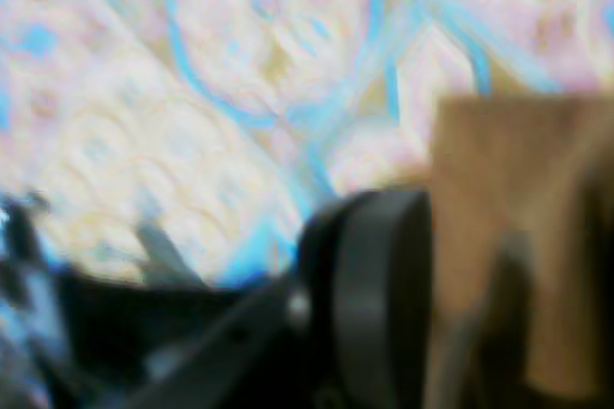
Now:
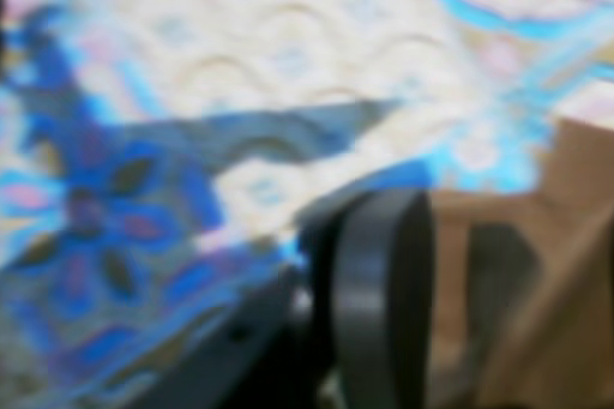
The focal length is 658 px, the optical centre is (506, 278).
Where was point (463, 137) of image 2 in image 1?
[276, 212]
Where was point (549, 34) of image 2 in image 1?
[314, 115]
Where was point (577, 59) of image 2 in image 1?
[339, 126]
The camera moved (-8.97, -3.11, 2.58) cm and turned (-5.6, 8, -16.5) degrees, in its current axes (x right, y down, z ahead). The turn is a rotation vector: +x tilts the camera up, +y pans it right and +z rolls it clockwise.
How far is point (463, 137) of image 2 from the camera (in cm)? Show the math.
In image 1: (276, 212)
Lens distortion: small
Corrected for the turn = (276, 212) rotated by (5.6, -8, 16.5) degrees = (203, 59)
Shift in x = 203 - 463 = -260 px
Pixels from centre = 203 - 506 = -303 px
Depth = (focal length * move right - pixels from centre * move ahead) / shift = (658 * (-8.97) - (-303) * 2.58) / (-260) = (-5902.26 - (-781.74)) / (-260) = -5120.52 / (-260) = 19.7 cm
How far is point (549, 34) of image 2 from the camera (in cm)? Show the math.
In image 1: (314, 115)
Lens distortion: small
Corrected for the turn = (314, 115) rotated by (5.6, -8, 16.5) degrees = (272, -31)
Shift in x = 272 - 549 = -277 px
Pixels from centre = 272 - 506 = -234 px
Depth = (focal length * move right - pixels from centre * move ahead) / shift = (658 * (-8.97) - (-234) * 2.58) / (-277) = (-5902.26 - (-603.72)) / (-277) = -5298.54 / (-277) = 19.1 cm
